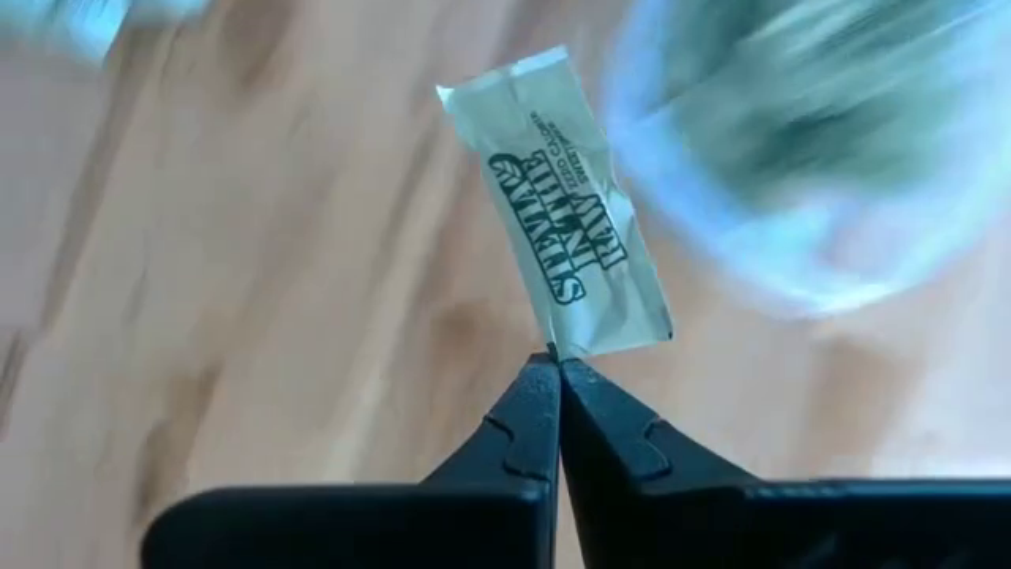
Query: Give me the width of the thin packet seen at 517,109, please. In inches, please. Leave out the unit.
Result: 0.9
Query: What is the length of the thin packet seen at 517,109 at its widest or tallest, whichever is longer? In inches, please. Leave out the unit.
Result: 2.4
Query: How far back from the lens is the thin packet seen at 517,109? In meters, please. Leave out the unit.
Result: 0.103
